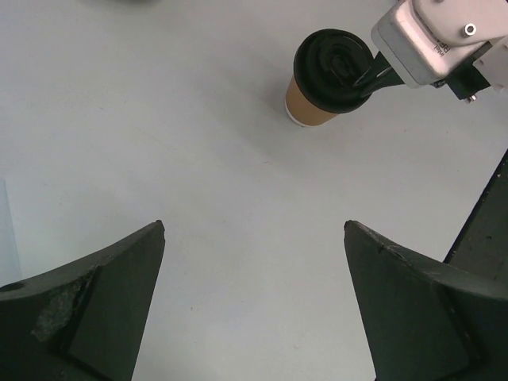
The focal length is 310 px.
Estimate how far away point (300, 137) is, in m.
0.398
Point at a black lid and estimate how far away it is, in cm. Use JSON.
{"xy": [332, 57], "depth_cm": 30.8}
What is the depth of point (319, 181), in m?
0.389
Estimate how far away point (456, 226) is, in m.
0.403
